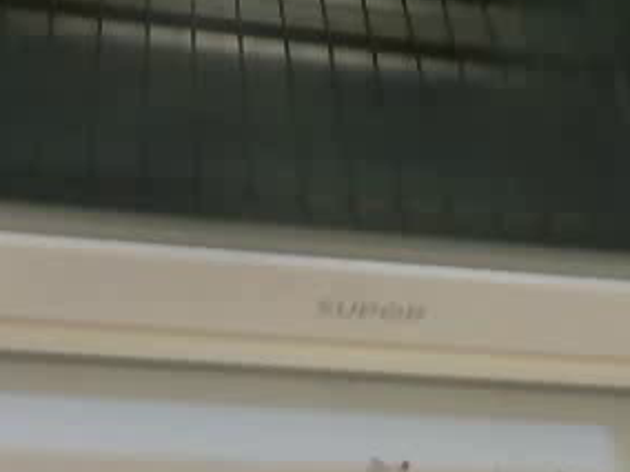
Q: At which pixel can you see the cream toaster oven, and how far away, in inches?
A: 342,298, 19.2 in
